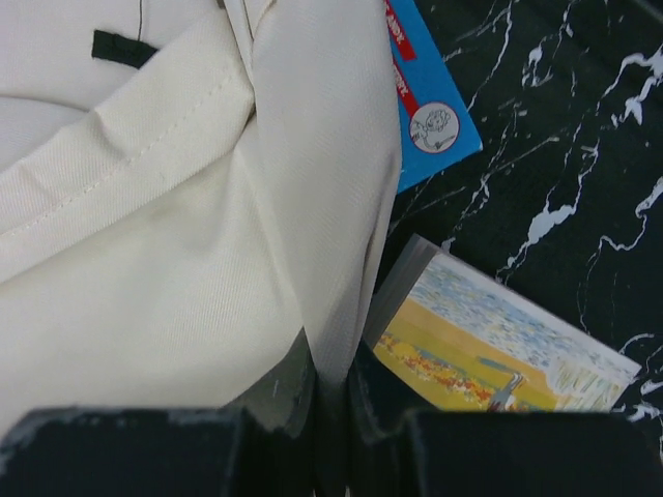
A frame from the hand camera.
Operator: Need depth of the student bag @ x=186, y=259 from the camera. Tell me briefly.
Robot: About 6.3 inches.
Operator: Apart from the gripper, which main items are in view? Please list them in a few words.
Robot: Cream fabric bag, flat blue printed item, book-like item with a painted landscape
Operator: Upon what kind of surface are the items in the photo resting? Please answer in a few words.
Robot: A black, marble-patterned surface with white veins
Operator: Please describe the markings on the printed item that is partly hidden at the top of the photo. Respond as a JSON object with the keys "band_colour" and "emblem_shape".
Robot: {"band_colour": "red", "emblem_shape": "round"}
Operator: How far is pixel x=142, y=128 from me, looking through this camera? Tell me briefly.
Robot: Estimated at 5.8 inches.
